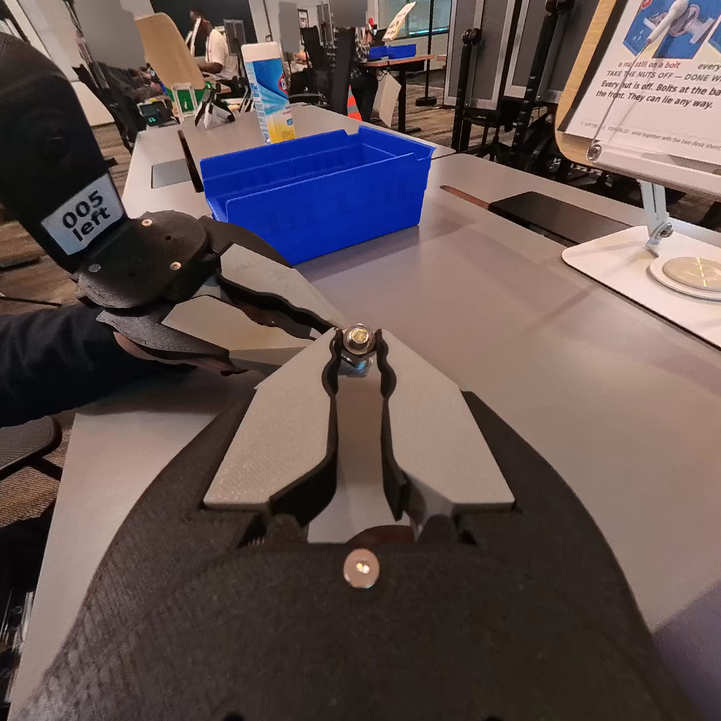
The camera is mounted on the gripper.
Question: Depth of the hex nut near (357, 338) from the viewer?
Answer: Roughly 14.1 centimeters.

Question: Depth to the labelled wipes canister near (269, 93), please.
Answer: Roughly 71.5 centimeters.

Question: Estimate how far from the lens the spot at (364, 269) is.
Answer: Roughly 40.3 centimeters.

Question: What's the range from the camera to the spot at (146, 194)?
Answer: Roughly 69.6 centimeters.

